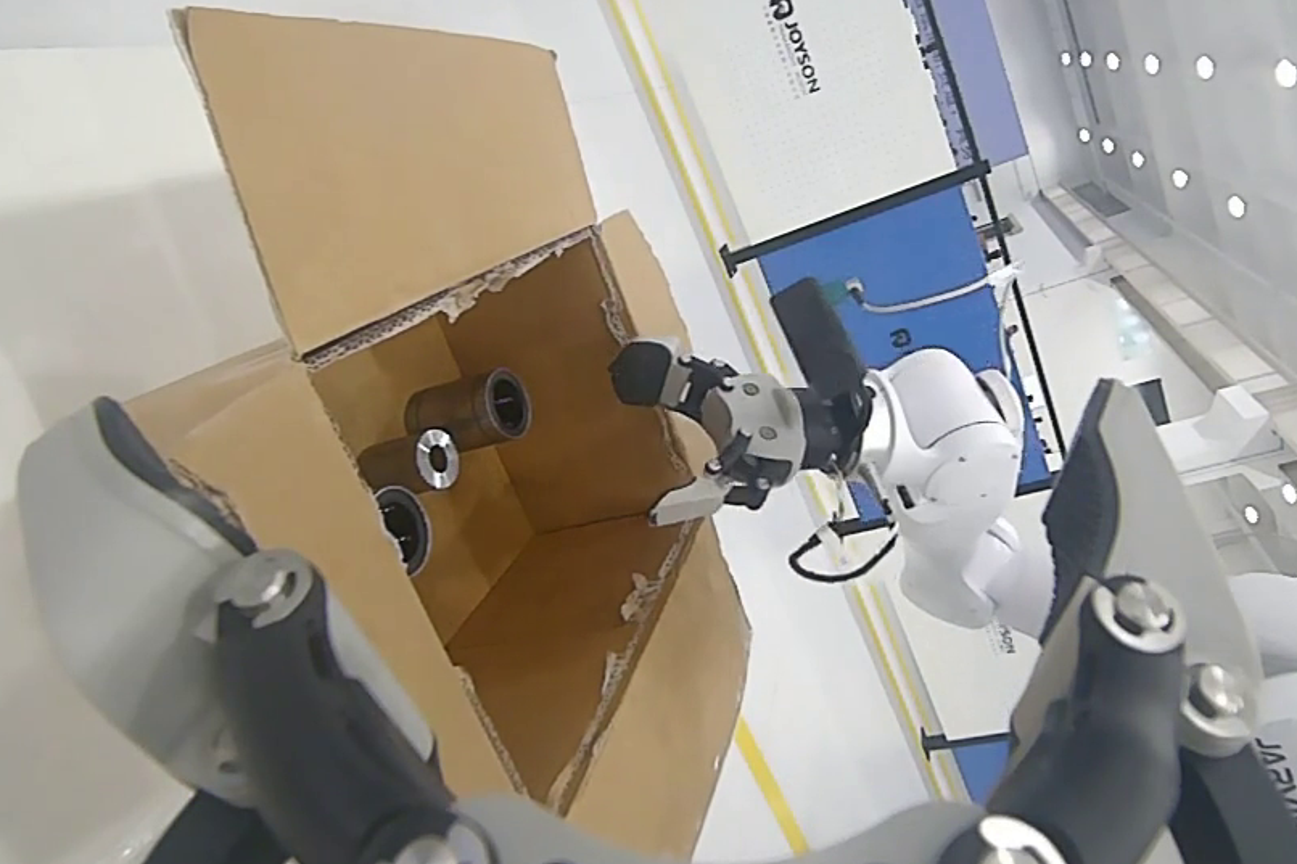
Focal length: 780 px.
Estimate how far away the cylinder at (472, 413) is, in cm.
52.2
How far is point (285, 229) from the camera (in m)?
0.26
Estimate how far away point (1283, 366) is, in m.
6.68
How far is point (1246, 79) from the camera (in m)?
6.35
